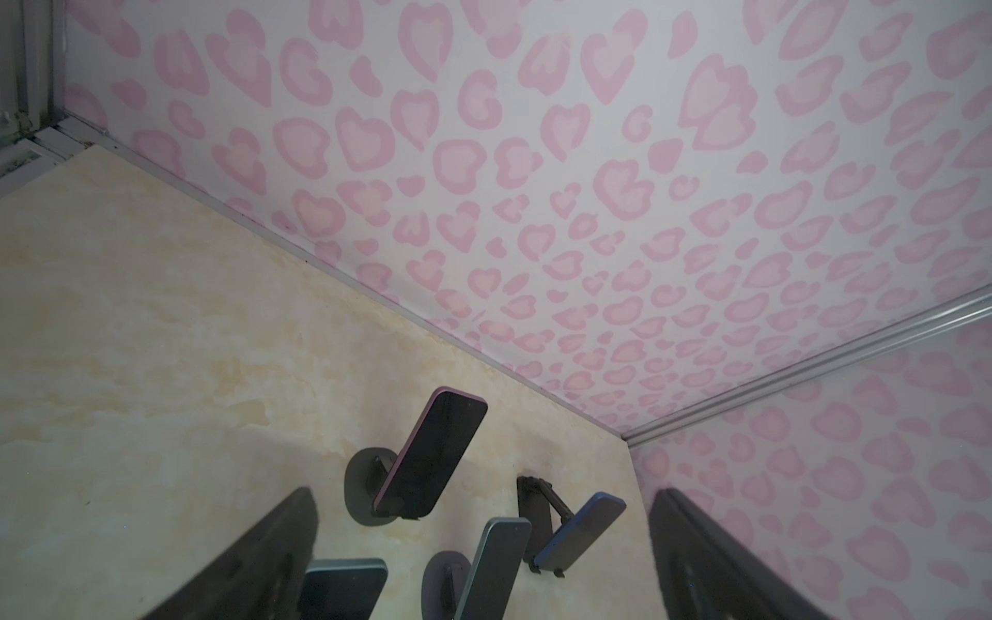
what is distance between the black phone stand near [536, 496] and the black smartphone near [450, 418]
31.9 cm

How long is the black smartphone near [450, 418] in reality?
14.5 cm

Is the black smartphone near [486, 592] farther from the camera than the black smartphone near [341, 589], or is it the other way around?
the black smartphone near [486, 592]

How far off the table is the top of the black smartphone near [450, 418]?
16.1 cm

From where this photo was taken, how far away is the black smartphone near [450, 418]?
35.9 cm

